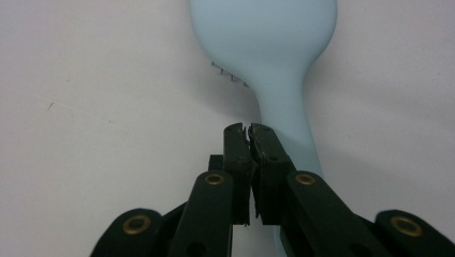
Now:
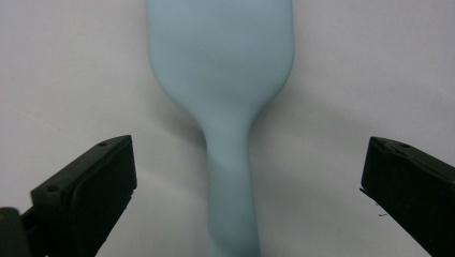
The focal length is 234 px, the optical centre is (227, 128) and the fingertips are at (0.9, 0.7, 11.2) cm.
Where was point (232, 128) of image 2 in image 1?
[285, 80]
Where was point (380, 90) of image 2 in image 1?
[434, 41]
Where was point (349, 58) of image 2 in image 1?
[391, 15]
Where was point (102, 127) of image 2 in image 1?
[148, 115]
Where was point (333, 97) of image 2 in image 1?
[381, 56]
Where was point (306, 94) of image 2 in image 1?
[351, 56]
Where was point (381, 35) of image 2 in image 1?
out of view
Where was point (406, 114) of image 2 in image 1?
out of view
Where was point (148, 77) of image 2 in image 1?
[190, 61]
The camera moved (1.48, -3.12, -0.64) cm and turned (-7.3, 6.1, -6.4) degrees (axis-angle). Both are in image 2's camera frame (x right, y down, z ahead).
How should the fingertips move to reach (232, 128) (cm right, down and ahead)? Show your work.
In image 1: (285, 80)
Lens distortion: small
With the camera's turn undone = (285, 80) rotated by (7.3, -6.1, 6.4) degrees = (267, 55)
Disparity in y = 55 - 128 = -73 px
Pixels from centre = 55 - 128 = -73 px
Depth = (focal length · move down - pixels from centre · move ahead) / disparity = (234 · (-3.12) - (-73) · (-0.64)) / (-73) = (-730.08 - 46.72) / (-73) = -776.8 / (-73) = 10.6 cm
Right of the camera = (x - centre x) · depth / focal length = (232 - 227) · 10.6 / 234 = 0.2 cm
Down from the camera = (y - centre y) · depth / focal length = (128 - 128) · 10.6 / 234 = 0.0 cm
Offset = (right, down, depth) - fingertips = (0.2, 0.0, 10.6) - (0.9, 0.7, 11.2) = (-0.7, -0.7, -0.6) cm
Would the fingertips close on that exact spot? yes
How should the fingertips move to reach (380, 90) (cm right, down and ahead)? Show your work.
In image 1: (434, 41)
Lens distortion: small
With the camera's turn undone = (434, 41) rotated by (7.3, -6.1, 6.4) degrees = (411, 37)
Disparity in y = 37 - 90 = -53 px
Pixels from centre = 37 - 128 = -91 px
Depth = (focal length · move down - pixels from centre · move ahead) / disparity = (234 · (-3.12) - (-91) · (-0.64)) / (-53) = (-730.08 - 58.24) / (-53) = -788.32 / (-53) = 14.9 cm
Right of the camera ≈ 9.9 cm
Down from the camera ≈ -2.4 cm
Offset = (right, down, depth) - fingertips = (9.9, -2.4, 14.9) - (0.9, 0.7, 11.2) = (9.0, -3.1, 3.7) cm
Would the fingertips close on that exact spot? no
